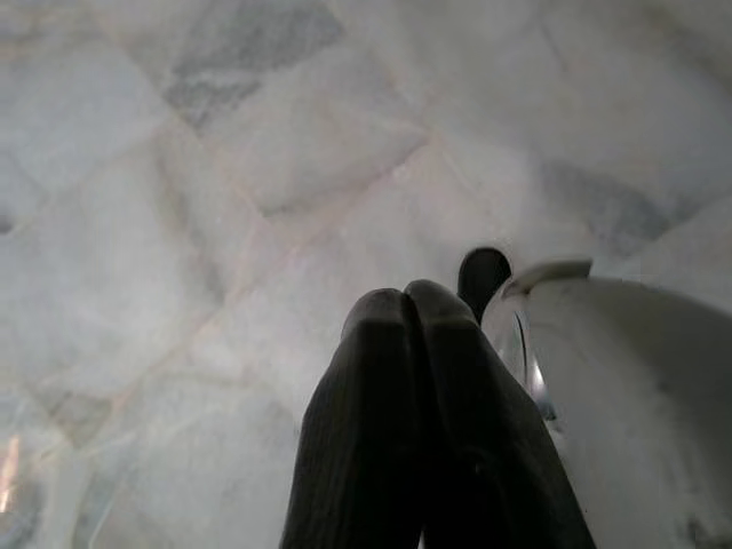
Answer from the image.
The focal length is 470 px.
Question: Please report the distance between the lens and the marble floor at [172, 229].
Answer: That's 660 millimetres.

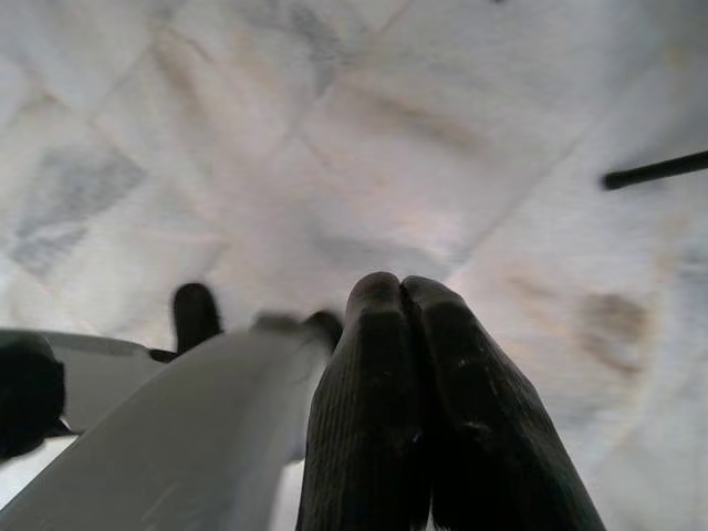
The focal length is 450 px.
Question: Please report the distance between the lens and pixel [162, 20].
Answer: That's 700 millimetres.

